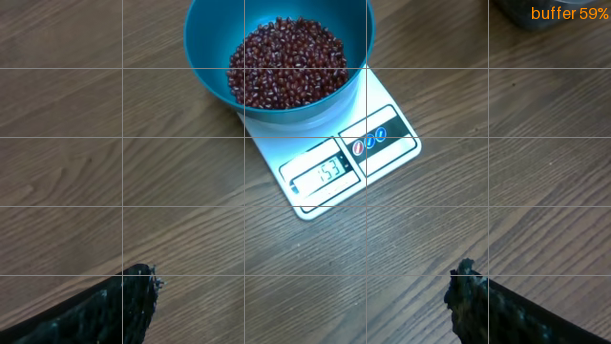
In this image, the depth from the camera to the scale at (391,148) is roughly 33cm.
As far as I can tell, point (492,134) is 35cm from the camera.
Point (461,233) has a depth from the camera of 32cm.
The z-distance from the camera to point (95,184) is 34cm.
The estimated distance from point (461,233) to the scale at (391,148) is 11cm.
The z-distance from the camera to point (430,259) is 31cm.
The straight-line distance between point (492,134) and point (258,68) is 27cm.
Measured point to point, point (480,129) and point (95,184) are 44cm apart.
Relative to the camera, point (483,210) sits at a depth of 32cm.
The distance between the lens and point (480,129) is 35cm.
